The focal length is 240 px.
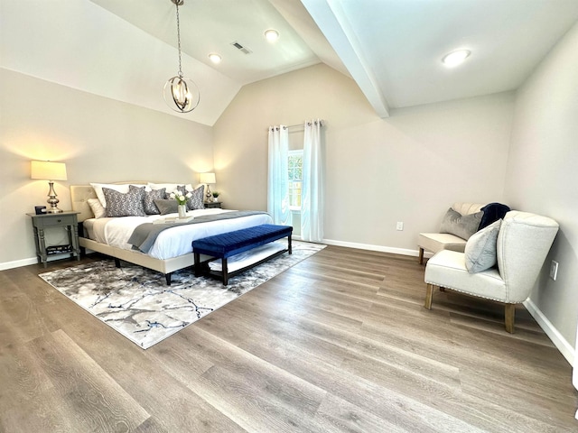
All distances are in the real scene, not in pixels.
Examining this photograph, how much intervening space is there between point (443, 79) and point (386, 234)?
221cm

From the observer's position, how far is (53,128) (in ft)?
11.1

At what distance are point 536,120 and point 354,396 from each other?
9.58 ft

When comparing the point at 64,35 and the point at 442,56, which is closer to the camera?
the point at 442,56

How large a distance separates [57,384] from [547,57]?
4.33 meters

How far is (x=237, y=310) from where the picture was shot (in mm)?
2094

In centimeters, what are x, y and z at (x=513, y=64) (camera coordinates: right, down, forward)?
(217, -147, 228)

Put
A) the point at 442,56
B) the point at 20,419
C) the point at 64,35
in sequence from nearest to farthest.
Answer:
the point at 20,419 → the point at 442,56 → the point at 64,35

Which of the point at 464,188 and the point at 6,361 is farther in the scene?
the point at 464,188

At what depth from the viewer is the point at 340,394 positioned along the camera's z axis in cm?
126

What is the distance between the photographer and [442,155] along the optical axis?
3.36 meters

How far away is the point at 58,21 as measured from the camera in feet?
9.34

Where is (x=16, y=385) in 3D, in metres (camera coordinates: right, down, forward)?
(-1.51, 0.94, 1.31)

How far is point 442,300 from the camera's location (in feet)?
7.38

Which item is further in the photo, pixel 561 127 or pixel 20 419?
pixel 561 127

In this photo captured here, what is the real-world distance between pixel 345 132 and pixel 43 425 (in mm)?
4370

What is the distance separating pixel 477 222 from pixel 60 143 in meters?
5.66

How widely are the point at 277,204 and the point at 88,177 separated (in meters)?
3.19

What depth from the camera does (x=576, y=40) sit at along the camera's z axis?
1.67 m

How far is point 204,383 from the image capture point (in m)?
1.33

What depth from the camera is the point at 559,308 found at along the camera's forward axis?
1.67 metres

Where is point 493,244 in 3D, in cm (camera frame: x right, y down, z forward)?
(159, 22, 183)

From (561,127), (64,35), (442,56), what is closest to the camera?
(561,127)
